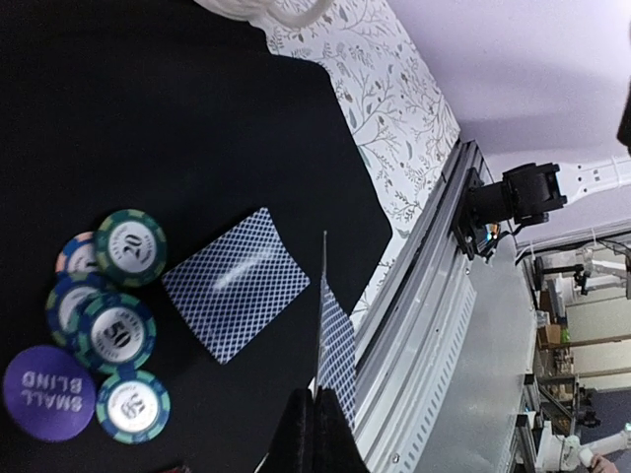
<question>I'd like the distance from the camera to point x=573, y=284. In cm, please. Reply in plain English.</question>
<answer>It's 99.5 centimetres away.</answer>
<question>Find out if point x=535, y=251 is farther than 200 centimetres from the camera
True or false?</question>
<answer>False</answer>
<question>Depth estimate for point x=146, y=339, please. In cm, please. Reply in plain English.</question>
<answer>14.5 centimetres from the camera.</answer>
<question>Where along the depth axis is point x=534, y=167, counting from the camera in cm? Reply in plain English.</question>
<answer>Somewhere near 39.3 centimetres.</answer>
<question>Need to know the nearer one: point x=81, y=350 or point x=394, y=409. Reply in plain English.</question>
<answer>It looks like point x=81, y=350 is nearer.</answer>
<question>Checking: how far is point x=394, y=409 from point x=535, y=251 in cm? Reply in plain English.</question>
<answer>61.4 centimetres or so.</answer>
